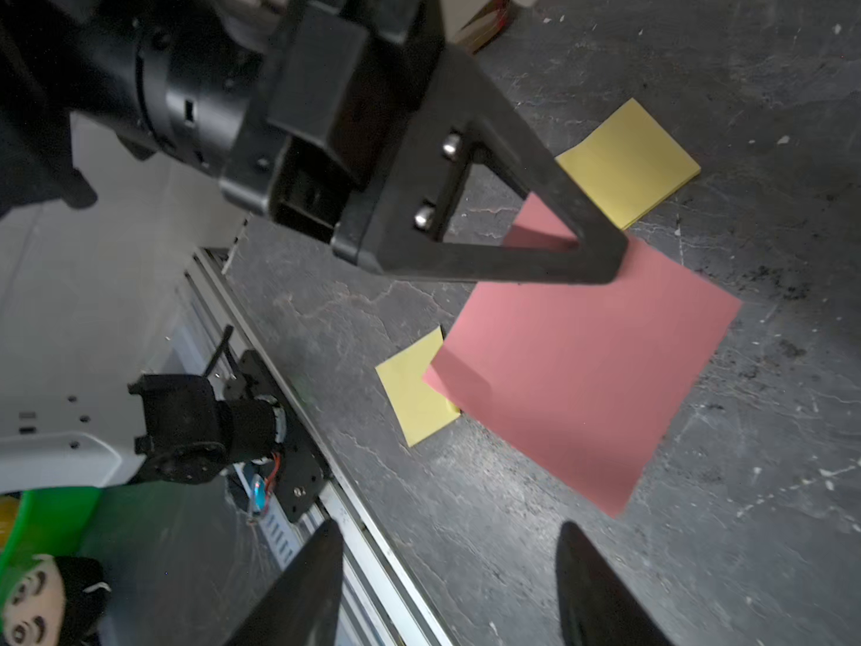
Question: In a horizontally flipped print of this photo, which half, left or right, should you tell a friend to check for the pink page at pixel 573,367?
Answer: Left

Question: Would a student be correct in claiming the camera is closer to the pink page at pixel 573,367 than to the thin yellow page at pixel 628,163?
Answer: Yes

Question: Using screen coordinates where y increases downward, is the dy needed to move a cursor from the thin yellow page at pixel 628,163 to the pink page at pixel 573,367 positive or negative?
Answer: Positive

Question: If pixel rows were numbered from the bottom of the photo upward, which of the pink page at pixel 573,367 or the thin yellow page at pixel 628,163 would sit on a higher-numbered row?
Answer: The thin yellow page

Question: If the pink page at pixel 573,367 gets picked up only if it is not farther from the camera than the thin yellow page at pixel 628,163, does the pink page at pixel 573,367 get picked up?
Answer: Yes

